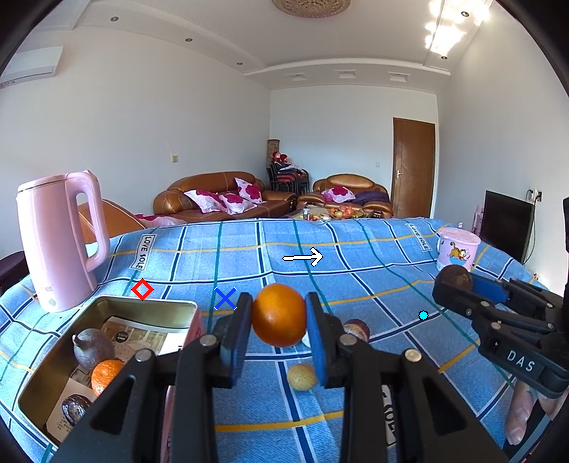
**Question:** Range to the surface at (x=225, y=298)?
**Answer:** 29.8 centimetres.

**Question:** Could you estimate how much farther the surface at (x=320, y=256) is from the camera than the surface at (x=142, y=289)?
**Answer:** 10.9 centimetres.

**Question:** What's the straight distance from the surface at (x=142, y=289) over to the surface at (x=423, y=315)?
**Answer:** 41.9 centimetres.

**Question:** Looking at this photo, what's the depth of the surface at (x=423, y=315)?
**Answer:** 23.8 centimetres.

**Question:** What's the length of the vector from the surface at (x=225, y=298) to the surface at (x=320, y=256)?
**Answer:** 19.2 centimetres.

